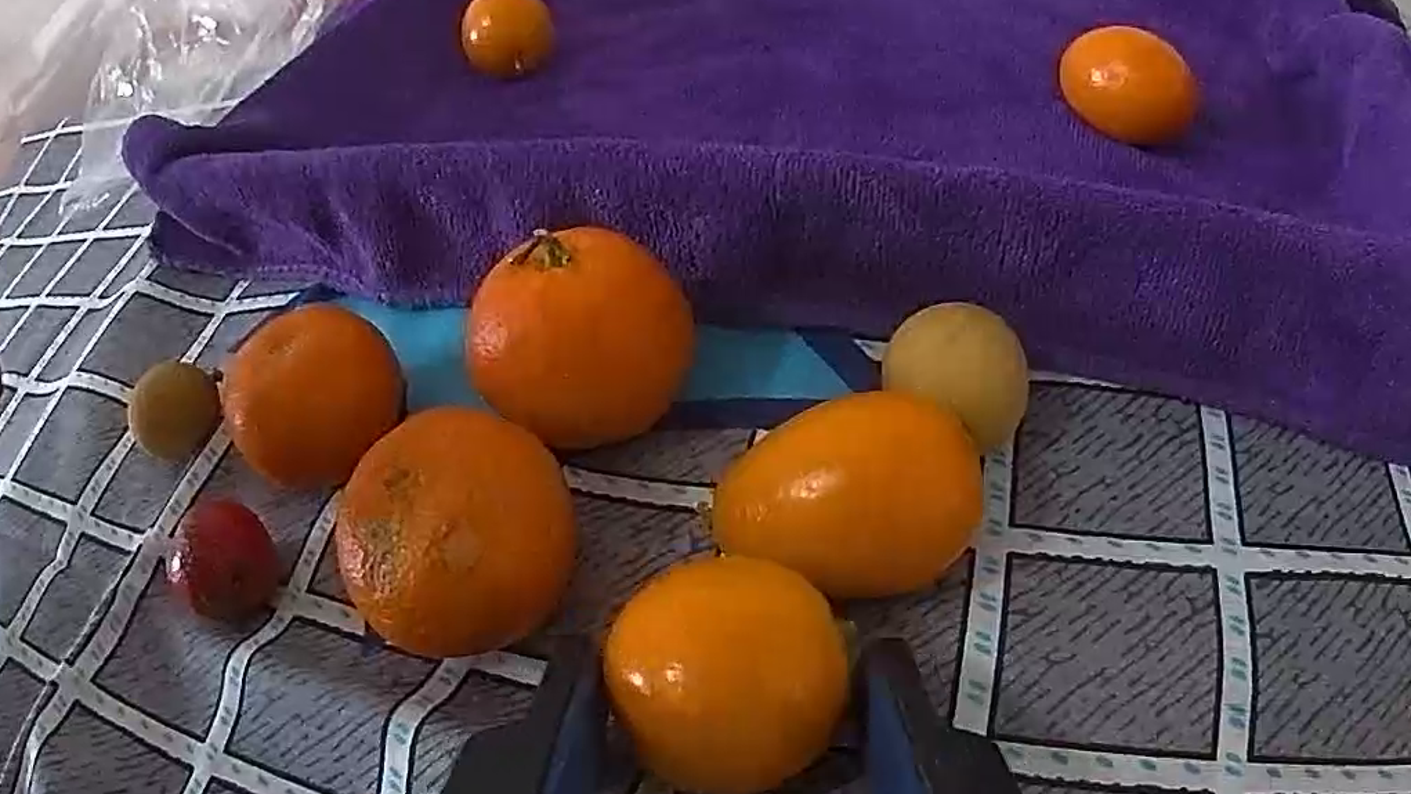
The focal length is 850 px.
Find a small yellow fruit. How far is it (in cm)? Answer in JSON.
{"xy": [957, 356], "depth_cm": 13.7}
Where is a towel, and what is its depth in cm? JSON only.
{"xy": [802, 87], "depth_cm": 23.2}
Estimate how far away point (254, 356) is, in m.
0.156
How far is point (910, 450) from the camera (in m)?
0.122
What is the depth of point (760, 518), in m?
0.125
